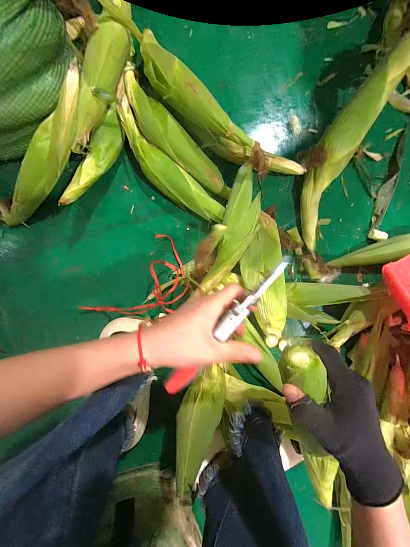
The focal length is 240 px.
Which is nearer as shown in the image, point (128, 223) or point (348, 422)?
point (348, 422)

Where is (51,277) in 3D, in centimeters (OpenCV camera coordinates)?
(-34.4, 0.9, 53.4)

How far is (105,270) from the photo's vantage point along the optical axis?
53.0 centimetres

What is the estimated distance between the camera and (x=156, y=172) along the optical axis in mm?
483

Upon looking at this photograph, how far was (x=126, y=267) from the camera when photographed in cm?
53.0

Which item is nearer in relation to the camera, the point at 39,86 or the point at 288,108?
the point at 39,86

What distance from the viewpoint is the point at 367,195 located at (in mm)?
533

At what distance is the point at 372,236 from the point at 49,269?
2.345 ft

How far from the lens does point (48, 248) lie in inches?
20.95

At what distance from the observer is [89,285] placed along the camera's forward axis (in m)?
0.530

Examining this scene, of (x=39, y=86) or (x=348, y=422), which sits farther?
(x=39, y=86)

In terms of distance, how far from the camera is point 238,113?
54.3 cm

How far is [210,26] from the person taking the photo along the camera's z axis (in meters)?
0.561

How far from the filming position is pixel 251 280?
46.5 cm

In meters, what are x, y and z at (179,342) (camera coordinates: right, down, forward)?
(-0.025, 0.069, 0.238)

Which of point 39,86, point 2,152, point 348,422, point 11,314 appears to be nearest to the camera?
point 348,422

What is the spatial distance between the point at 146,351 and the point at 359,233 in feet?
1.721

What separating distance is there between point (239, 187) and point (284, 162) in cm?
11.3

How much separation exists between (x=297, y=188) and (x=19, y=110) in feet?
1.768

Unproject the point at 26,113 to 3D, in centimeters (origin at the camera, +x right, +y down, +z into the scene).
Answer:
(-30.7, -27.4, 41.1)

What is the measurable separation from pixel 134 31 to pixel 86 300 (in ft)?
1.859

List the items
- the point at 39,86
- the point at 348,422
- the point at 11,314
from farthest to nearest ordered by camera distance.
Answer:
the point at 11,314
the point at 39,86
the point at 348,422

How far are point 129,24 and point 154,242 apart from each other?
17.02 inches
